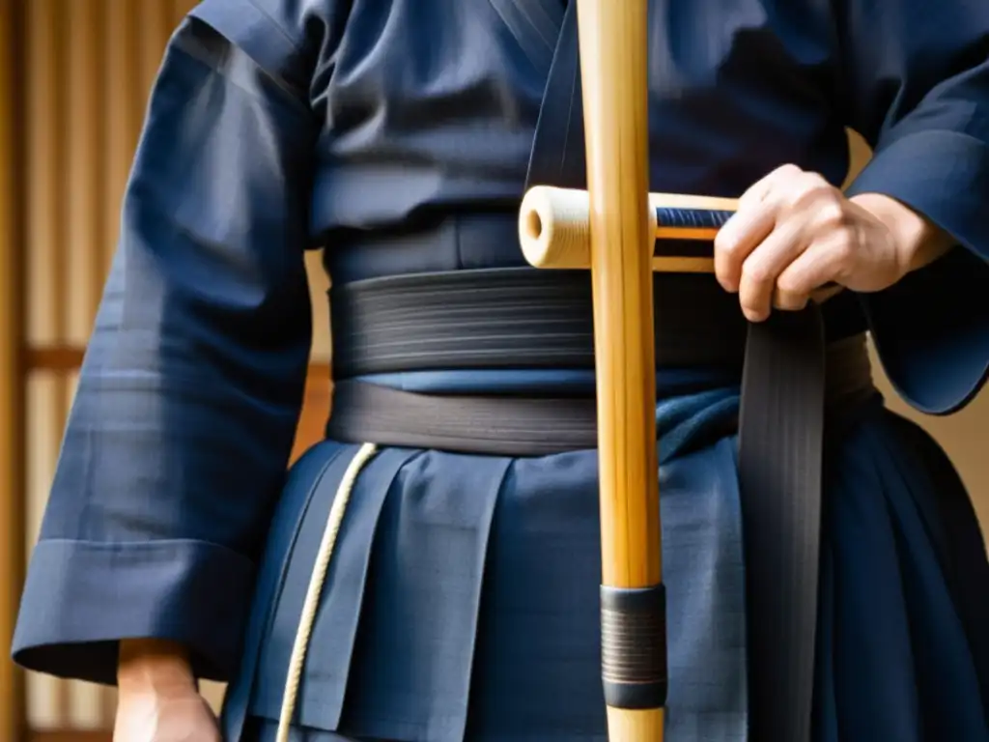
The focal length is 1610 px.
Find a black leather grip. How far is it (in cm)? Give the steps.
Location: (634, 647)
Edges: (633, 588), (635, 707)
Span in the image = √((635 − 633)² + (707 − 588)²) = 119 px
True span ≈ 9.0 cm
Depth = focal length × true span / span in the image = 1610 × 9.0 / 119 = 121.8 cm
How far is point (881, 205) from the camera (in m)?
1.381
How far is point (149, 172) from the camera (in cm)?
162.0
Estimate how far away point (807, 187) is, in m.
1.291
